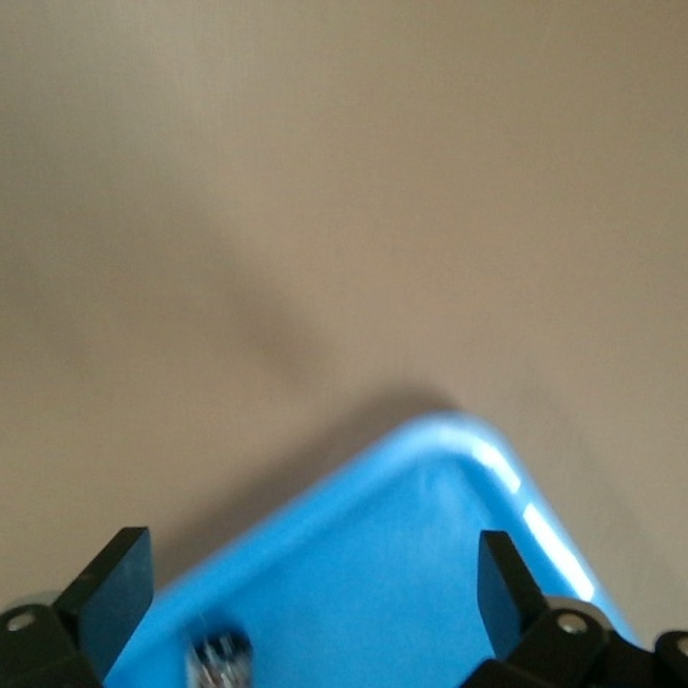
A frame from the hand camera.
[request] What is the forward (approach-axis) distance from the jaw tips to the tray at <518, 495> (inches)? Use a full sentence.
[reply] Projected onto the approach axis, the distance from the fingertips to the tray at <518, 495> comes to 3.2 inches.
[request] Follow the gripper's pointing line: does it get within 1.5 inches of the tray at <518, 495>? Reply YES or NO.
[reply] NO
